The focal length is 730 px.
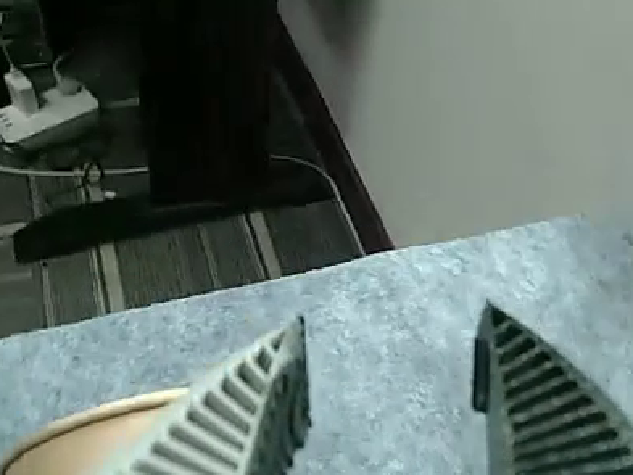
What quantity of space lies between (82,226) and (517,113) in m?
0.73

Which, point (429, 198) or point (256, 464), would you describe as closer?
point (256, 464)

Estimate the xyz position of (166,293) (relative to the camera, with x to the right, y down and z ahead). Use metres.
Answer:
(-0.227, 0.086, 1.136)

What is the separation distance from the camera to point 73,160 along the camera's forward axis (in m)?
1.29

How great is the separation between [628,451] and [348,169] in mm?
1207

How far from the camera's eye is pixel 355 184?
1.27 metres

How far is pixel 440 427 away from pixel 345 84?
1.05 m

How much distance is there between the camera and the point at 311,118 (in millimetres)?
1393

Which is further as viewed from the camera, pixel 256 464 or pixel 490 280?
pixel 490 280

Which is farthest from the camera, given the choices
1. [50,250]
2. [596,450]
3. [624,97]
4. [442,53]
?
[50,250]

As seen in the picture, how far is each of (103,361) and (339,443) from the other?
0.09 metres

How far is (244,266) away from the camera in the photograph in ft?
3.87

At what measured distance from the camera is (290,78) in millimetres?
1444

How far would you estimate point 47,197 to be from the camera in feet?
4.03

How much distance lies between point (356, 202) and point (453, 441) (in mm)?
1009

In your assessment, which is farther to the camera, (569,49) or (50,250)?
(50,250)

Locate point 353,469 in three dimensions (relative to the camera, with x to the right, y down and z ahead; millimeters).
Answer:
(13, 83, 260)

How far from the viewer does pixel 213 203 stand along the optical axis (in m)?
1.24

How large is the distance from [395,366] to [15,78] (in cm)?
113.2

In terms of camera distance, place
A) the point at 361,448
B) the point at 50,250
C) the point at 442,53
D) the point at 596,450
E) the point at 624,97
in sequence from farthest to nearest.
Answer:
the point at 50,250 → the point at 442,53 → the point at 624,97 → the point at 361,448 → the point at 596,450

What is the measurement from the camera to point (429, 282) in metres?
0.31

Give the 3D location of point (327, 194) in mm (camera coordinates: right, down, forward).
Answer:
(20, -77, 1281)

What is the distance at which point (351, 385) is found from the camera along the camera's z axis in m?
0.28
